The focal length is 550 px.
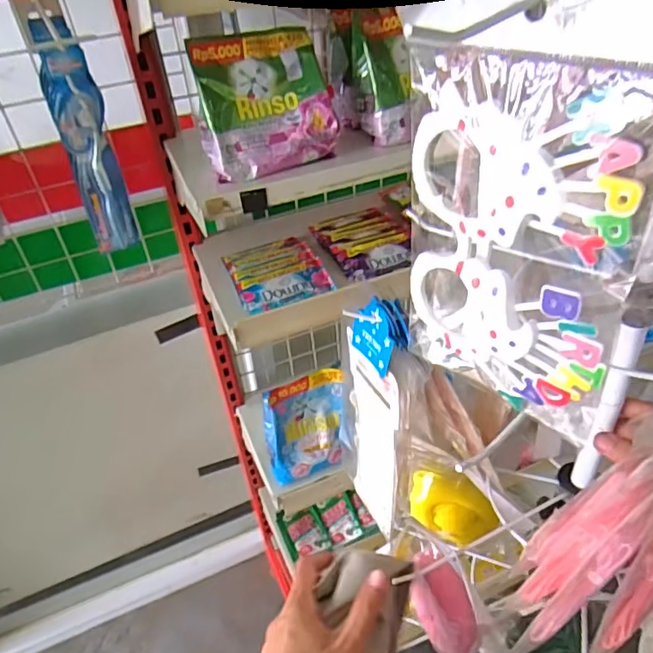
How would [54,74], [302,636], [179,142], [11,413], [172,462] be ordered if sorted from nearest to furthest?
[302,636] < [54,74] < [179,142] < [11,413] < [172,462]

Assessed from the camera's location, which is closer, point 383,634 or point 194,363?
point 383,634

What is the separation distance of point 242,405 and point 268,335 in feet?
1.266

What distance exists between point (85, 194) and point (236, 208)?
0.224 metres

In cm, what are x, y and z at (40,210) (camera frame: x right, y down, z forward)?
(-41.1, -16.7, 79.5)

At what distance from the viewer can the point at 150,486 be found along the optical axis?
1.565 metres

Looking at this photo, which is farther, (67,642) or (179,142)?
(67,642)

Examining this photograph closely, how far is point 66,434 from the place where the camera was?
58.15 inches

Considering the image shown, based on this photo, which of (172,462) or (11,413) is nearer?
(11,413)

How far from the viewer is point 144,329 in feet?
4.697

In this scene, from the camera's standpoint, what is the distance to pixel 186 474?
1.599 meters

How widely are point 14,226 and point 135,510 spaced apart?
1018 mm

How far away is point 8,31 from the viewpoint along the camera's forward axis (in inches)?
26.66

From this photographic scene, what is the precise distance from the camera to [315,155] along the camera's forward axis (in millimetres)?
601

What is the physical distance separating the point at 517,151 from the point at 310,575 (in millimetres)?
381

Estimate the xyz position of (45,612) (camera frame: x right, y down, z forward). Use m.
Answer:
(-0.734, 0.748, 1.445)

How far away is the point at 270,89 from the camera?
1.911 ft

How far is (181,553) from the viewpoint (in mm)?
1572

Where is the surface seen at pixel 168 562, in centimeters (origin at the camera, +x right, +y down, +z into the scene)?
(-44.6, 66.6, 155.7)

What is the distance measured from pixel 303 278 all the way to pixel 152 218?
0.320 m

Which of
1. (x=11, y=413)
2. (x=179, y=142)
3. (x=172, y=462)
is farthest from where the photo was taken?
(x=172, y=462)

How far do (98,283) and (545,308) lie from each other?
1113 millimetres

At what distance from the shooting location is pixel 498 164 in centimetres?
21.7
